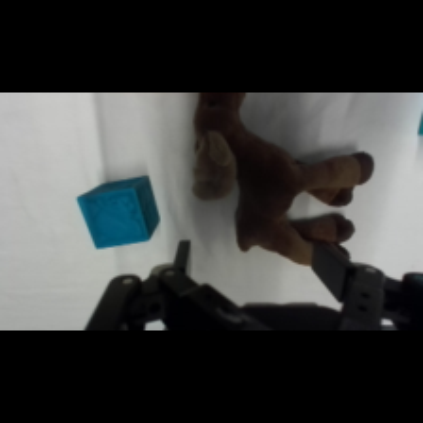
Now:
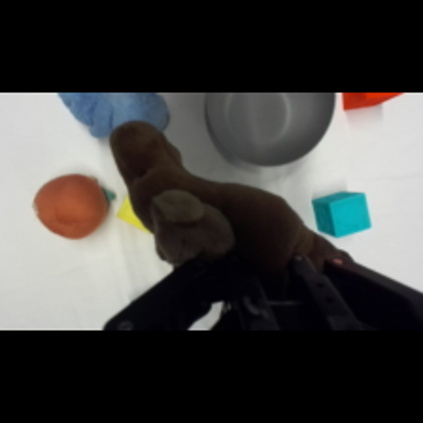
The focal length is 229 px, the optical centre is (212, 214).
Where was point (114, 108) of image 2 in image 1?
out of view
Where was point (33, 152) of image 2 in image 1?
out of view
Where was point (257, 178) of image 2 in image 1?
out of view
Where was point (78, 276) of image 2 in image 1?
[14, 125]
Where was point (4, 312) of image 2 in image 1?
out of view
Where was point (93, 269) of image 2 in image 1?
[38, 117]
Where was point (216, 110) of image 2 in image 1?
out of view
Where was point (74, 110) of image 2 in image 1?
out of view
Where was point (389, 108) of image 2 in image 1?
out of view
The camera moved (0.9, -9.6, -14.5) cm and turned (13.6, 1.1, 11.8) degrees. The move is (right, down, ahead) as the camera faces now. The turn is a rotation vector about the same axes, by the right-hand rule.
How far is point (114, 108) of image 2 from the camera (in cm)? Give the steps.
Match in image 1: out of view, so can't triangulate
Depth by eye ≈ 30.1 cm
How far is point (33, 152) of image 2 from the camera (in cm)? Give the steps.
Match in image 1: out of view, so can't triangulate
Depth by eye ≈ 35.7 cm
